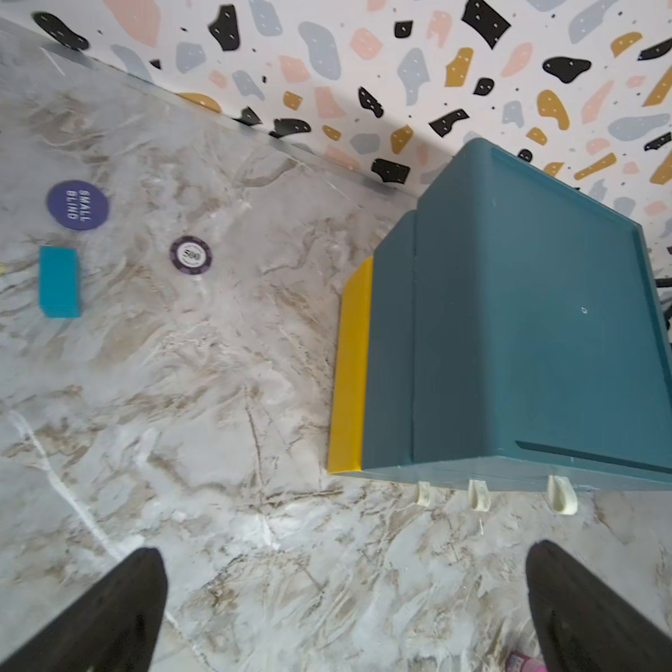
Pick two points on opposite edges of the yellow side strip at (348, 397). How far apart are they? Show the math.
Physical size ≈ 18.9 cm
Edges: (344, 471), (356, 271)
Apparent size = √((356 - 344)² + (471 - 271)²) = 200 px
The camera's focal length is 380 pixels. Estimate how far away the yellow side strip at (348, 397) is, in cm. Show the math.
Depth = focal length · physical size / apparent size = 380 · 18.9 / 200 = 35.9 cm
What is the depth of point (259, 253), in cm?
41.4
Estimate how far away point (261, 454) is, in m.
0.353
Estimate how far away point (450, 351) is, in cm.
23.3
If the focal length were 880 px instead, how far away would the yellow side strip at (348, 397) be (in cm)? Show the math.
Depth = focal length · physical size / apparent size = 880 · 18.9 / 200 = 83.2 cm
